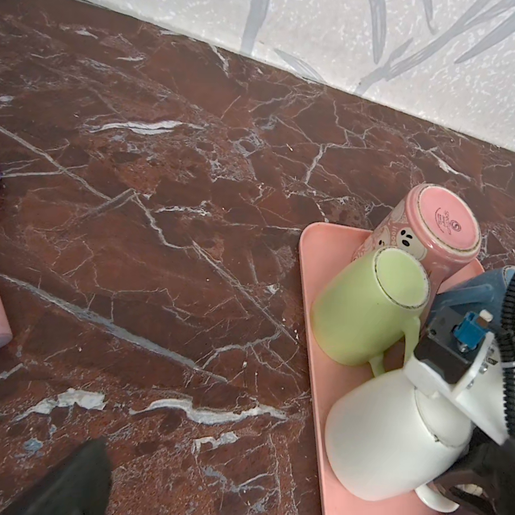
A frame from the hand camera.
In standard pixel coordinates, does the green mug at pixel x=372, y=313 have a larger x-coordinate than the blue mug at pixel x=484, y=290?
No.
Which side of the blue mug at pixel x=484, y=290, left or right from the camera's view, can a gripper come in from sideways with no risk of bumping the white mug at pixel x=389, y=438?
Right.
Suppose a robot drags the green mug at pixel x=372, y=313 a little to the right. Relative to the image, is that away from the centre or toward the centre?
Away from the centre.
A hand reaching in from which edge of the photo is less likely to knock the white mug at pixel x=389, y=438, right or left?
Left.
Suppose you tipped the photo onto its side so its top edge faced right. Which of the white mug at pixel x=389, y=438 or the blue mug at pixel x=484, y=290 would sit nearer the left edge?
The white mug.
